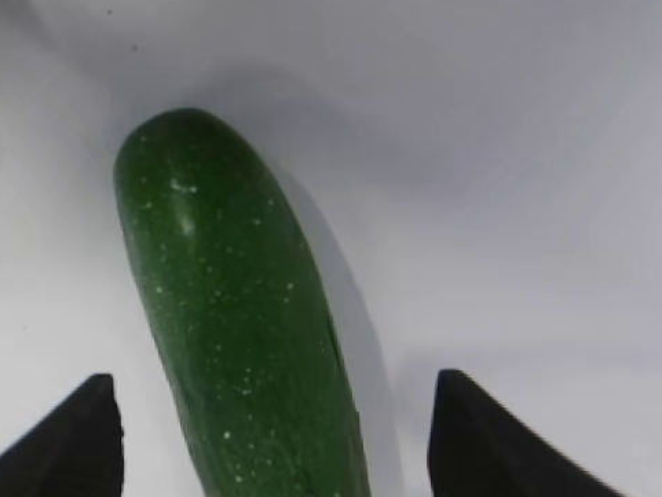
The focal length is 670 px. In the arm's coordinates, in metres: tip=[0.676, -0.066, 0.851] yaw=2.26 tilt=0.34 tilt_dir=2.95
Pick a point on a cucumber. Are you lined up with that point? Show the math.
Cucumber: at (251, 371)
Spot straight below the gripper: (243, 372)
Gap right in the image ≈ 0.001 m
Gap up in the image ≈ 0.000 m
Image right, in the arm's axes = (cos(yaw), sin(yaw)) = (cos(2.26), sin(2.26)) = (-0.636, 0.772)
Image up, in the arm's axes = (-sin(yaw), cos(yaw)) = (-0.772, -0.636)
Move = gap right * image right + gap up * image up = 0.001 * (-0.636, 0.772) + 0.000 * (-0.772, -0.636) = (-0.001, 0.001) m
Goal = tip + move = (0.676, -0.066) + (-0.001, 0.001) = (0.675, -0.065) m
Distance to move = sqrt((-0.001)^2 + 0.001^2) = 0.001 m
Lined up (within 0.02 m)? 0.001 < 0.02, so yes
